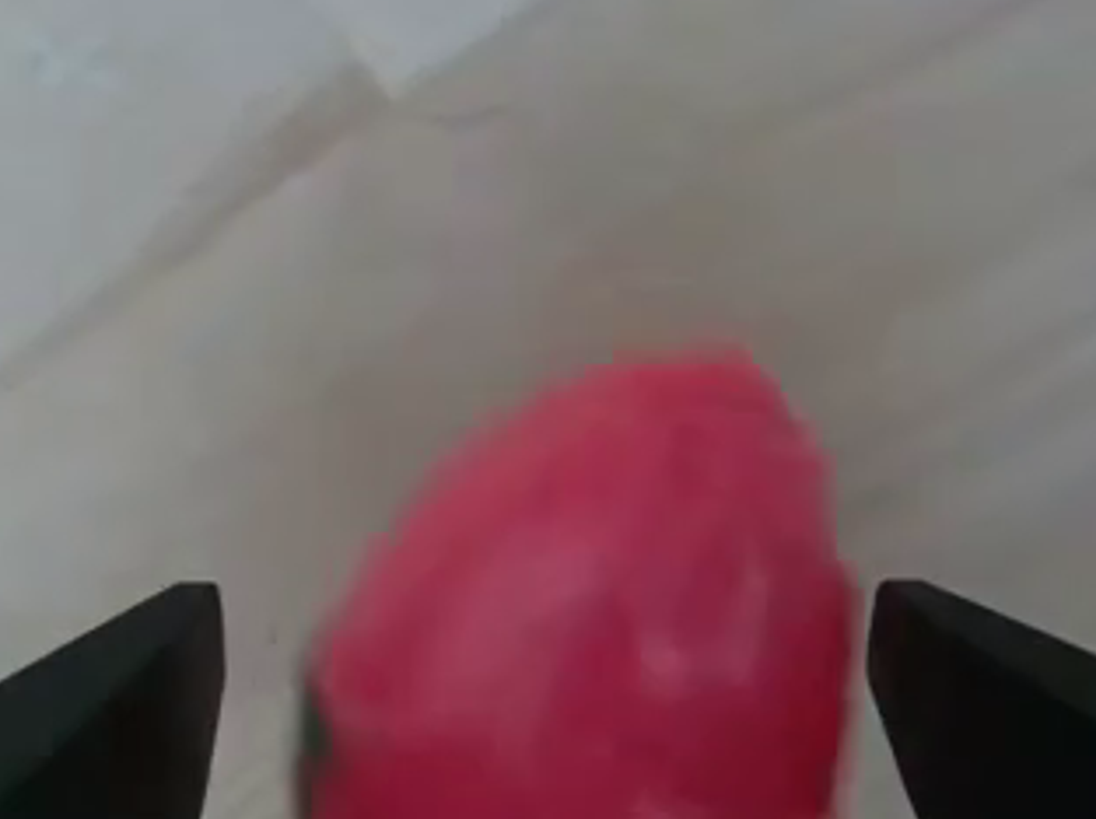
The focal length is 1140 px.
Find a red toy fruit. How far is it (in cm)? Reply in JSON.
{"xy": [579, 677], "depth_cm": 9.1}
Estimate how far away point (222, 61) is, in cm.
11.9
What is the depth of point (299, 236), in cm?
12.2
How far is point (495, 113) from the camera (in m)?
0.116
